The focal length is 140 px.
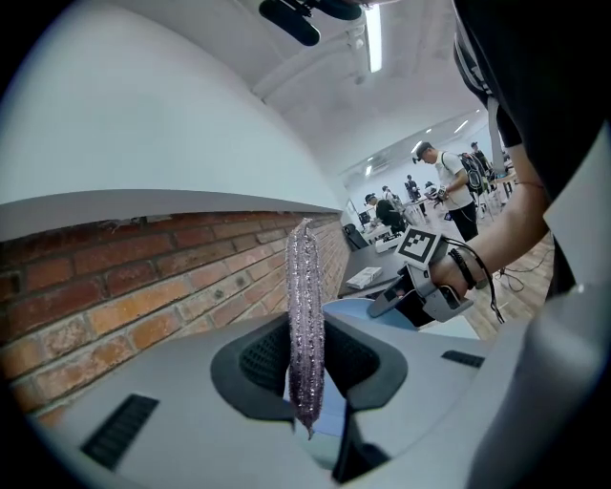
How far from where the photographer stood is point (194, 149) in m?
0.272

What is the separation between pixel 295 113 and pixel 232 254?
2624 millimetres

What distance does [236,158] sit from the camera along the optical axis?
1.378ft

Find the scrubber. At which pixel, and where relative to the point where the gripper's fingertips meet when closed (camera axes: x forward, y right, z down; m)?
[304, 325], offset (-0.028, -0.008, -0.002)

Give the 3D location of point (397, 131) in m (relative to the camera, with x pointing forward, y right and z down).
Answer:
(2.007, 1.719, -2.052)

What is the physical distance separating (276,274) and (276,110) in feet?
7.838

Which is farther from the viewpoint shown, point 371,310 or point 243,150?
point 243,150

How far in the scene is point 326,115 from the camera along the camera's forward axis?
7.245 ft

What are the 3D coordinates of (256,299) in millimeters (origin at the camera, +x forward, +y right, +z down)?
(442, -159, 189)

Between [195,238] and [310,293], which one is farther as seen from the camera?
[195,238]

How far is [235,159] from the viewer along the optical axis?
0.410m

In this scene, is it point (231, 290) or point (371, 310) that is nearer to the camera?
point (371, 310)

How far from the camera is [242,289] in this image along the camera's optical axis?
0.415m

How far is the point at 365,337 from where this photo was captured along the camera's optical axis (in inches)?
2.52

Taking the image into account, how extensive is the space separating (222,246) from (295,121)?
2719mm

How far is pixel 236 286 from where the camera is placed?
40.2 cm

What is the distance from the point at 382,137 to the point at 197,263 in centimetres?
322.1

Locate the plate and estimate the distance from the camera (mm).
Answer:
[359, 310], 282 mm

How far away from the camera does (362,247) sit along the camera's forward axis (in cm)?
238.8
